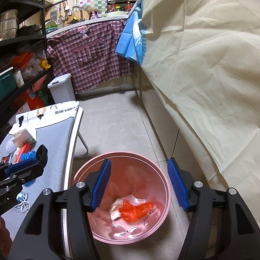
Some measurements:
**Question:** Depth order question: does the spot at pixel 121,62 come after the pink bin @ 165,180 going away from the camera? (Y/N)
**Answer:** Y

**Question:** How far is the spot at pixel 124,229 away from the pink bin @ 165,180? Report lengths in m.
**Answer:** 0.287m

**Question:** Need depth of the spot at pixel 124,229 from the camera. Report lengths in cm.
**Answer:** 34.9cm

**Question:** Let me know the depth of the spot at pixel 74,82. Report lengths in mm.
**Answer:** 1073mm

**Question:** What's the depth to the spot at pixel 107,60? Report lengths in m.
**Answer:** 1.021m

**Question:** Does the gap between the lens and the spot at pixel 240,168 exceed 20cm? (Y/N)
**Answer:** N

